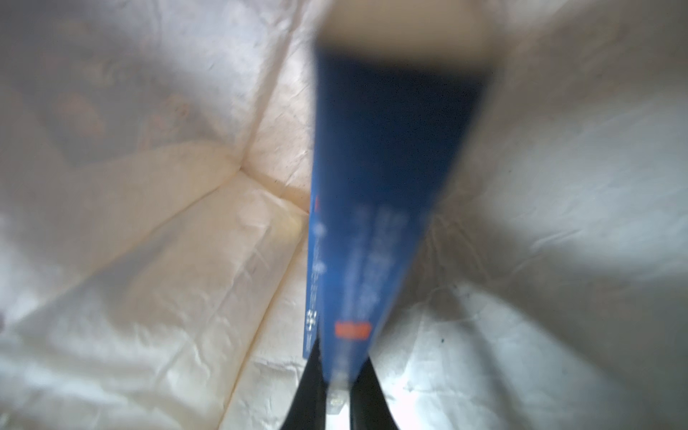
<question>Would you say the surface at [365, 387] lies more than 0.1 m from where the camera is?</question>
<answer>no</answer>
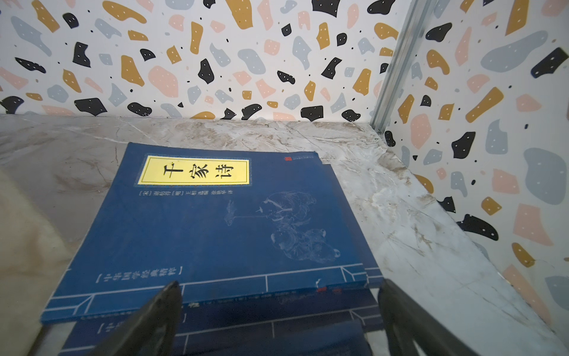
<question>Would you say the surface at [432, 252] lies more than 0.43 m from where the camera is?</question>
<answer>no</answer>
